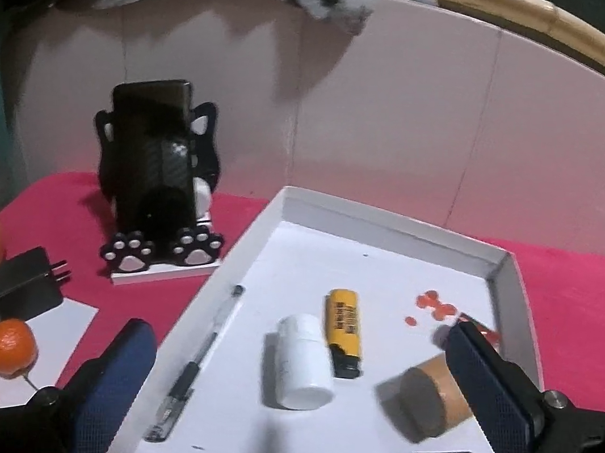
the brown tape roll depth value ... 185 mm.
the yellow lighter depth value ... 245 mm.
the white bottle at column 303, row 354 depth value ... 206 mm.
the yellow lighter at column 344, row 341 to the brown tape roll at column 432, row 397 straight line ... 80 mm.
